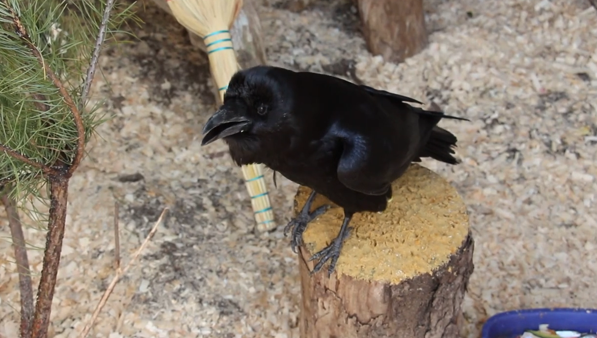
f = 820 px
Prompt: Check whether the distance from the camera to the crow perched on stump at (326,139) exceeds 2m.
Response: no

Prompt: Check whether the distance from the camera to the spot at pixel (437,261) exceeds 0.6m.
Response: yes

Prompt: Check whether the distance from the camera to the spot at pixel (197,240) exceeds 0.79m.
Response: yes

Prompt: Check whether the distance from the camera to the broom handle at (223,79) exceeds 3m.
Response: no

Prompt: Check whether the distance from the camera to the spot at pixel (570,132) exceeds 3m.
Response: no

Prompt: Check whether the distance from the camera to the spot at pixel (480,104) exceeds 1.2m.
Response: yes

